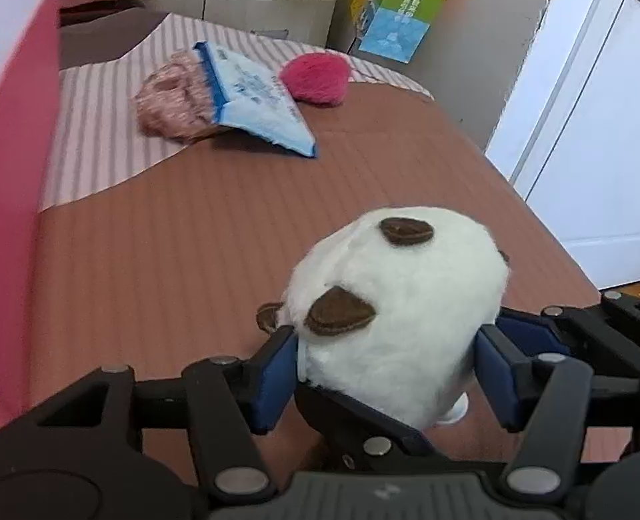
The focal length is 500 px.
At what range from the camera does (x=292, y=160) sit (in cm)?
36.1

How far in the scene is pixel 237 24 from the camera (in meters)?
1.099

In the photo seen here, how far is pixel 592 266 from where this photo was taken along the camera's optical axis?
46.83 inches

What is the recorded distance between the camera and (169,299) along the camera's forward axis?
0.255 m

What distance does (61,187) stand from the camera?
0.292m

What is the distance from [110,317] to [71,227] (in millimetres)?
72

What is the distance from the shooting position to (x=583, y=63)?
682 millimetres

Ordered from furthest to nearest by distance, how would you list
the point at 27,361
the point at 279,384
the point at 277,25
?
the point at 277,25 → the point at 27,361 → the point at 279,384

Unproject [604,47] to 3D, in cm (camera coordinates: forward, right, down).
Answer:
(66.7, 46.0, -34.7)

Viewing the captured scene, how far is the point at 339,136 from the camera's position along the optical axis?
1.308ft

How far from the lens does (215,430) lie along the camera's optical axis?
81mm

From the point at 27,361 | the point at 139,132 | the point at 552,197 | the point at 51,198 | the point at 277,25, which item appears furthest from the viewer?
the point at 277,25

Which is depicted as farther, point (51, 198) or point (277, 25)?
point (277, 25)

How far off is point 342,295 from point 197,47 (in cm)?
33.7

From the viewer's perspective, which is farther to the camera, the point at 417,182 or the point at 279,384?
the point at 417,182

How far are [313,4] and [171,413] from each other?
1237 millimetres

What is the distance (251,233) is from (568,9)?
24.08 inches

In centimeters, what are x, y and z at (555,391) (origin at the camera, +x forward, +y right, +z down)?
(8.4, 4.3, 2.6)

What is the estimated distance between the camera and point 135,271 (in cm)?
26.2

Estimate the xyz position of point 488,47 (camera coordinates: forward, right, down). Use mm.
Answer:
(722, 267, -344)

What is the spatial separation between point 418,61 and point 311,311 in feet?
2.879
